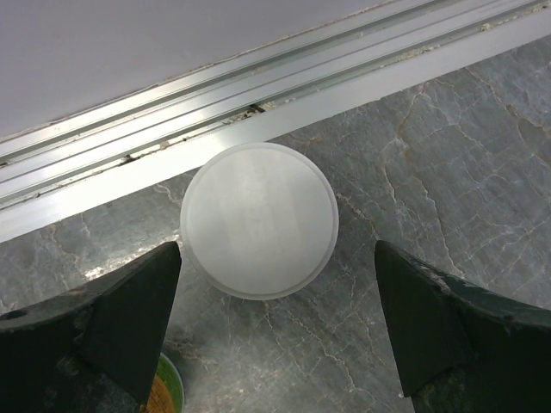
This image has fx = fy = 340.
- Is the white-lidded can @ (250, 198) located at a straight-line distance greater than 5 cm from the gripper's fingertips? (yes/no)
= no
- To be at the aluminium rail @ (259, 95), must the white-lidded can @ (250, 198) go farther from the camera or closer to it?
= farther
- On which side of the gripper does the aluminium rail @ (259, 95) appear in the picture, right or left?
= left
